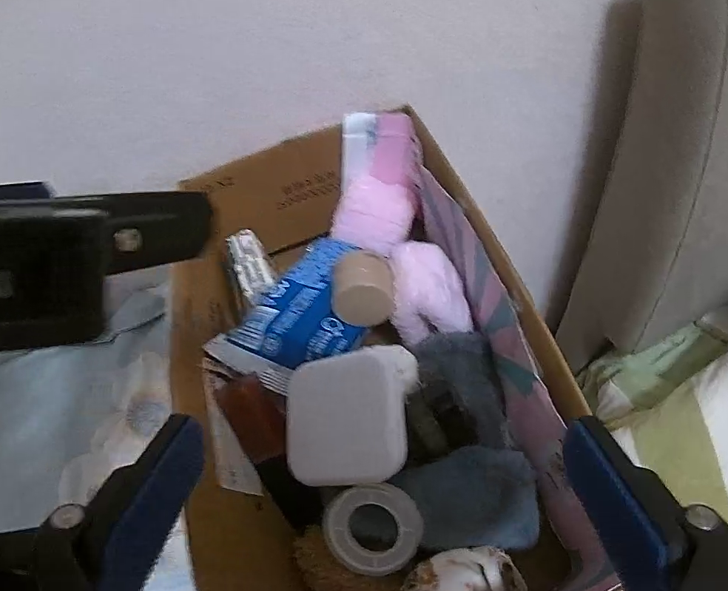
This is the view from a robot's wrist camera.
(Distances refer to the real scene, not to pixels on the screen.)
point (260, 376) to point (152, 296) straight line = 16.5 cm
distance camera to point (152, 296) = 34.3 cm
depth to point (216, 365) = 23.5 cm
point (609, 214) rearward offset from point (517, 308) = 18.9 cm
camera range to point (260, 376) = 23.5 cm
